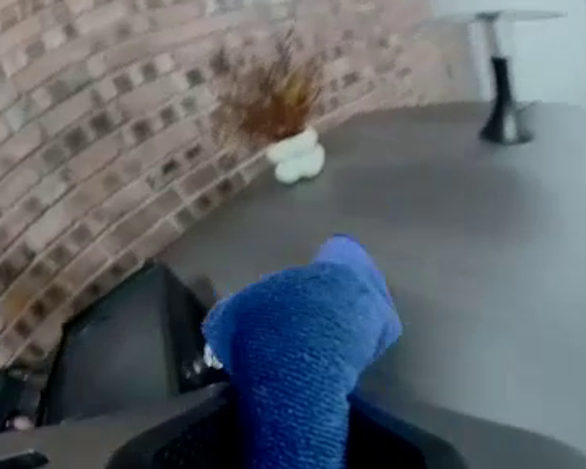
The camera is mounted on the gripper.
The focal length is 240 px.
As far as I can tell, the cloth at (300, 375) is 0.07 m from the camera.
Checking pixel (274, 300) against pixel (406, 303), the farther from the camera turns out to be pixel (406, 303).
The cloth at (300, 375) lies at a distance from pixel (274, 300) of about 0.03 m.
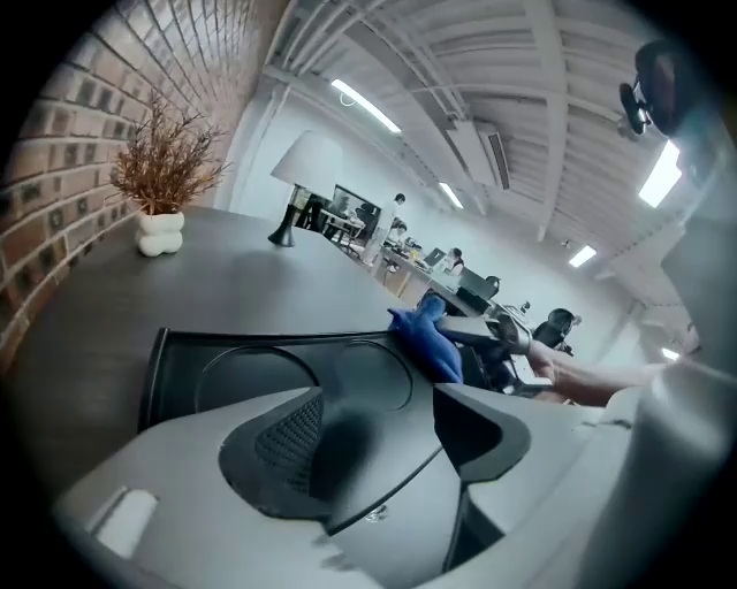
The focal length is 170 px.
As far as I can tell, pixel (295, 284) is 0.37 m from the camera.
Checking pixel (273, 157) against the cloth at (428, 341), the farther from the camera turns out to be pixel (273, 157).
The cloth at (428, 341) lies at a distance from pixel (418, 145) of about 3.89 m.
